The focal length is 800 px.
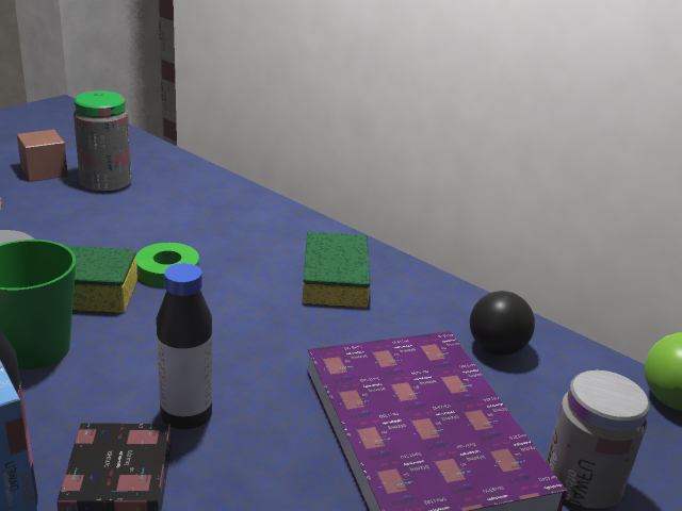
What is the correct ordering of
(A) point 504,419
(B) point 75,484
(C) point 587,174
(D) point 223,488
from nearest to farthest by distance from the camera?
(B) point 75,484, (D) point 223,488, (A) point 504,419, (C) point 587,174

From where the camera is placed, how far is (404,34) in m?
1.215

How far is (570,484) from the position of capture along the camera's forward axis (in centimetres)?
65.3

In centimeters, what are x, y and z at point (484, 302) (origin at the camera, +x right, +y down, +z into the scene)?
(14.6, 4.8, 81.9)

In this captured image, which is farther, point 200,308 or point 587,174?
point 587,174

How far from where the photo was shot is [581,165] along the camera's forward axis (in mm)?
1096

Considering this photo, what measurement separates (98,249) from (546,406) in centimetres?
50.2

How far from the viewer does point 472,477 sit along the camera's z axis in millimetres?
647

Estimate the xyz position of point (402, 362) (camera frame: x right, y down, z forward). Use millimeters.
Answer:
(59, 103, 773)

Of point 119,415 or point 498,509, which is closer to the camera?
point 498,509

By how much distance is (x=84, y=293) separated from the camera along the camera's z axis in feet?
2.752

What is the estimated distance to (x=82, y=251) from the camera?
2.885 ft

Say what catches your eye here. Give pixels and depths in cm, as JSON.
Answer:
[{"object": "sponge", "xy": [336, 269], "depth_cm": 90.2}, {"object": "cup", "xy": [36, 307], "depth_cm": 72.1}, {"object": "ball", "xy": [502, 323], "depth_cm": 80.1}]

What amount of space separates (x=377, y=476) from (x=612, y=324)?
62.5 centimetres

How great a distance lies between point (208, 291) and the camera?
90.4 centimetres

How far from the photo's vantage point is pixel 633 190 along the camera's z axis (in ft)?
3.472

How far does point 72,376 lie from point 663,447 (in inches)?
21.76

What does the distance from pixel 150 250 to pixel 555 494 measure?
0.528m
